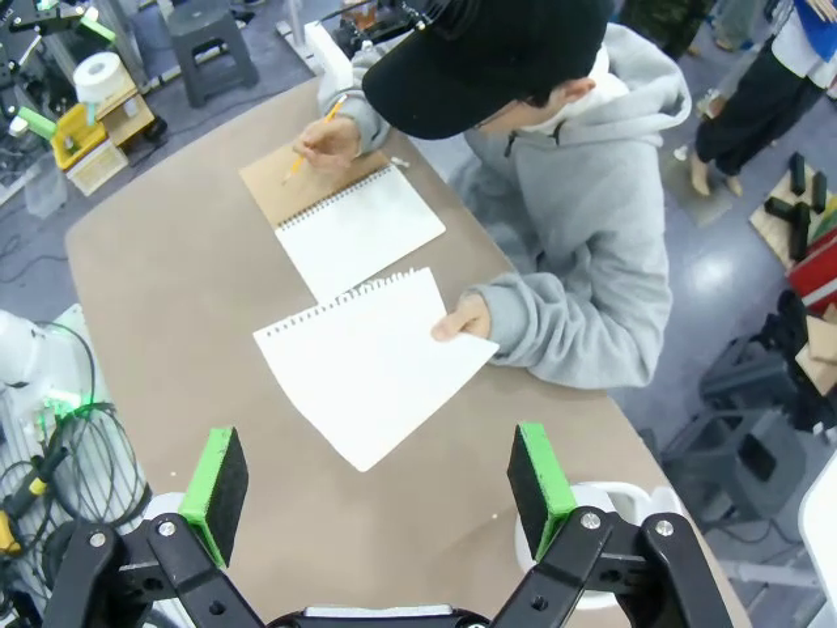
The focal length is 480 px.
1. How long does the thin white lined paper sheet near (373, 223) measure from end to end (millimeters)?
Looks like 207 mm.
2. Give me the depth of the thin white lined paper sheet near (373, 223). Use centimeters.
Roughly 67.5 cm from the viewpoint.
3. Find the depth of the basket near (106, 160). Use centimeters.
I'd say 164.4 cm.
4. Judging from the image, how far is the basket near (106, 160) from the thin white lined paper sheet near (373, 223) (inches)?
Around 66.6 in, point to point.
